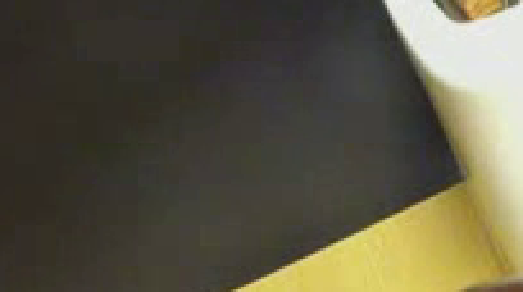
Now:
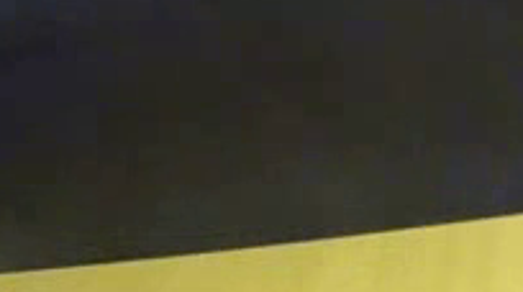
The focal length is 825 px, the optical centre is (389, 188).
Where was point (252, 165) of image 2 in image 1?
out of view
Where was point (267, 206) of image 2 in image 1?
out of view
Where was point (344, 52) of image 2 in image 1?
out of view
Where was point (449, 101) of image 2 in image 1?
out of view
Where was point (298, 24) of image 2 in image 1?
out of view
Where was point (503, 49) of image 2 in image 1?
out of view
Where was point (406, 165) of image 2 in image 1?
out of view
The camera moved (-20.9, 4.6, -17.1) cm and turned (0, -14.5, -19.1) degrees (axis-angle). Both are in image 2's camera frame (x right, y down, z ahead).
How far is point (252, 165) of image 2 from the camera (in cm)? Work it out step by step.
Match in image 1: out of view, so can't triangulate
Depth ≈ 69.0 cm
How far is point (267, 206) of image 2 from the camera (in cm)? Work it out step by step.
Match in image 1: out of view, so can't triangulate
Depth ≈ 72.3 cm
